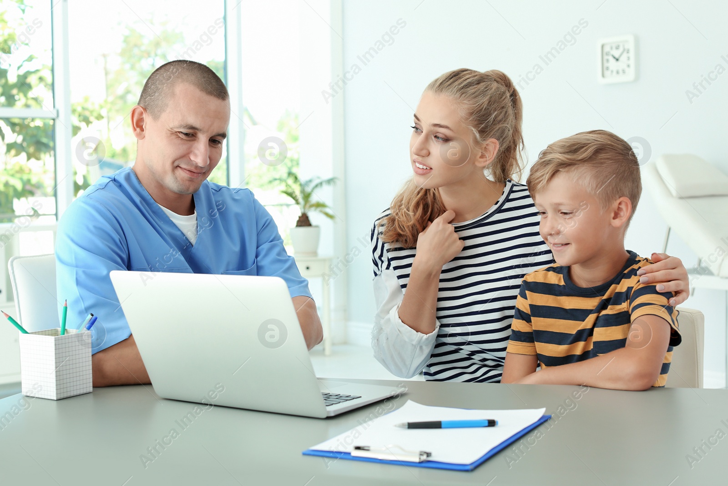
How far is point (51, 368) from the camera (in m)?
2.885
